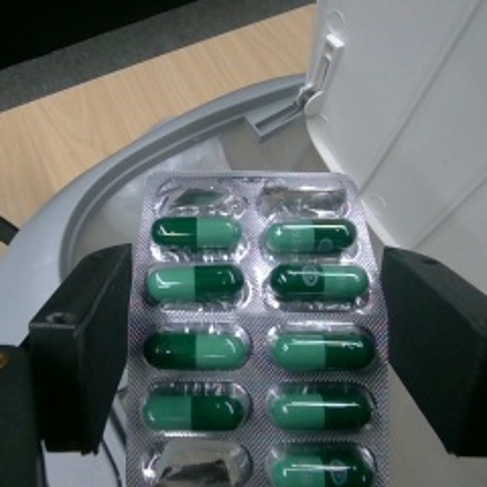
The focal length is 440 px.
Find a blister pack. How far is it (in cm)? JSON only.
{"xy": [256, 402], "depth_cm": 8.1}
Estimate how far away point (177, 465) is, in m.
0.078
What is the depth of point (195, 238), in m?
0.089
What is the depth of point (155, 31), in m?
1.381
